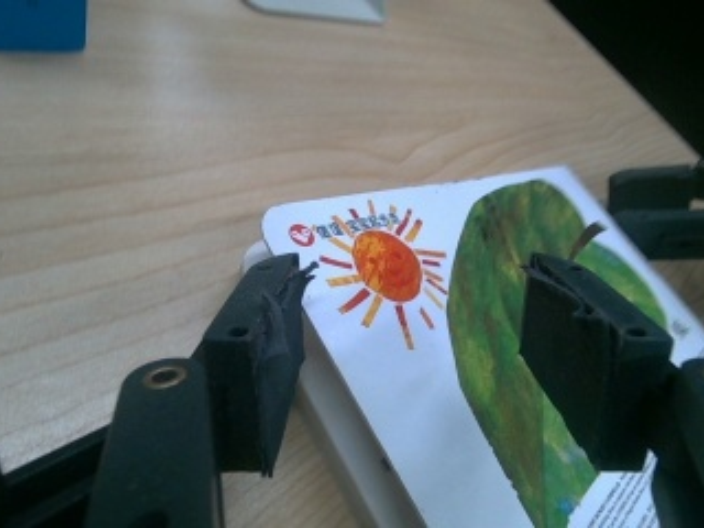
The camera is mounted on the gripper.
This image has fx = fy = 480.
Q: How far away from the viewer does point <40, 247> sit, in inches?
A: Approximately 4.6 in.
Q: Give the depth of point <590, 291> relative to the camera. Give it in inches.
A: Approximately 3.1 in.
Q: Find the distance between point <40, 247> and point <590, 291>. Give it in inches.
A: Approximately 4.8 in.
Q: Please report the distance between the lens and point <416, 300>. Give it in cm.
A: Approximately 12.9 cm.
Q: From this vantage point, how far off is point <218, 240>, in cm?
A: Approximately 14.1 cm.
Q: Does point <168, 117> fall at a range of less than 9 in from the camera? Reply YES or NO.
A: YES.
